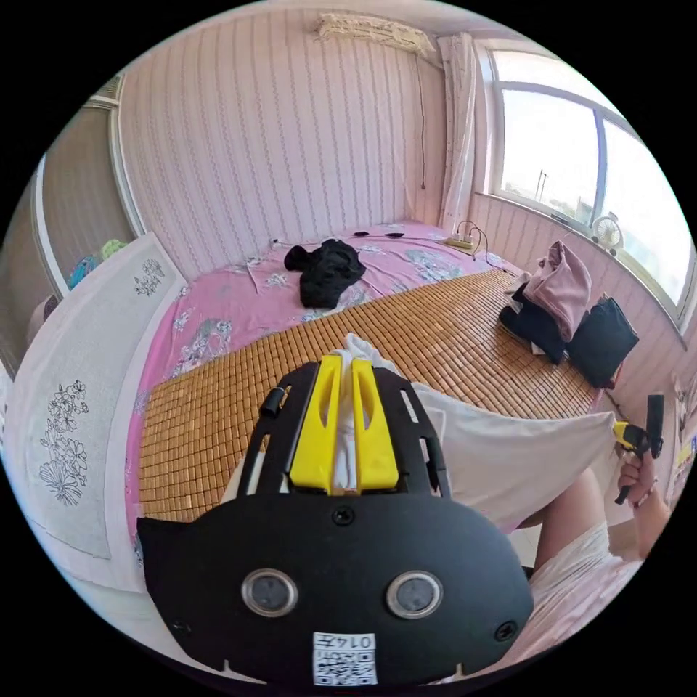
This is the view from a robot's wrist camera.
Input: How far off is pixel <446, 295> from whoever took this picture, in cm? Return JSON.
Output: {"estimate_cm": 98.9}
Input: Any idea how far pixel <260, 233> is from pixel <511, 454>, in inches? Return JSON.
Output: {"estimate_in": 89.6}
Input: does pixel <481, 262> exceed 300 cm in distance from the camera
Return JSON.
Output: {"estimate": false}
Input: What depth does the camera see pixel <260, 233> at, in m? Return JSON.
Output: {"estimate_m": 1.616}
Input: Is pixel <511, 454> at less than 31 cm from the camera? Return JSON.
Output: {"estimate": false}
